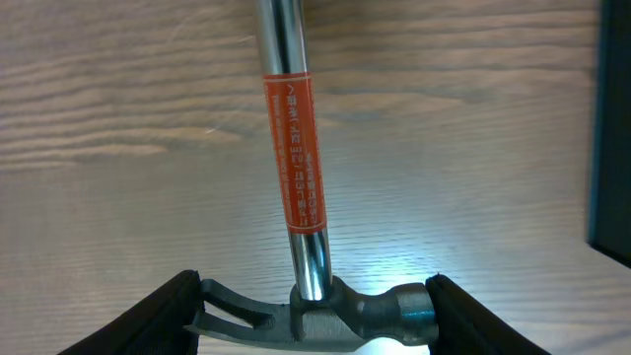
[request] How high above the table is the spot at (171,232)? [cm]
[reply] 0
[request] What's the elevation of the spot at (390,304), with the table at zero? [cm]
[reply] 15
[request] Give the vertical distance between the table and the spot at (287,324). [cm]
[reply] 16
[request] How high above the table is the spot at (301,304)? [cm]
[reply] 16
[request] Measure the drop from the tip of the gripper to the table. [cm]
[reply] 15
